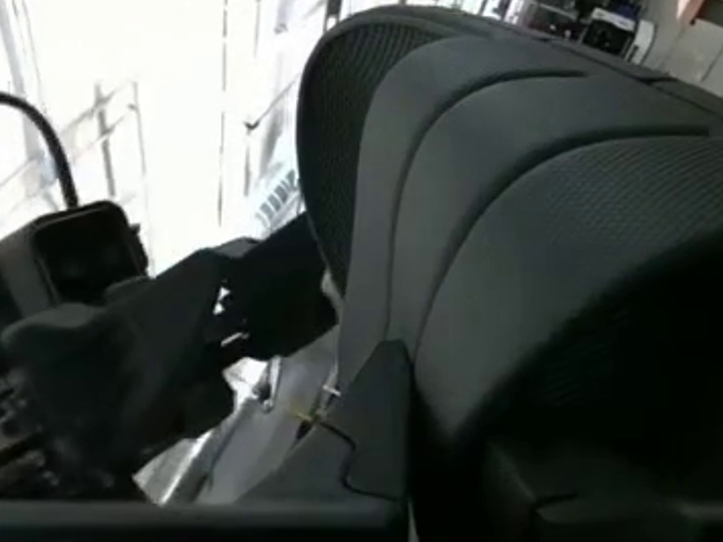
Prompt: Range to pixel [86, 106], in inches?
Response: 123.5

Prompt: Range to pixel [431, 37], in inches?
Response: 5.5

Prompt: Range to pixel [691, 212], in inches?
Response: 3.0

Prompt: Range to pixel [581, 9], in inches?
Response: 209.2

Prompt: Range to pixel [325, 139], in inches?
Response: 6.7

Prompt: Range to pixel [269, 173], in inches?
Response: 214.8

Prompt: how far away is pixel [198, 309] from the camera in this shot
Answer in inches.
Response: 8.2

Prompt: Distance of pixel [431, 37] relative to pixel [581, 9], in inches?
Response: 230.6

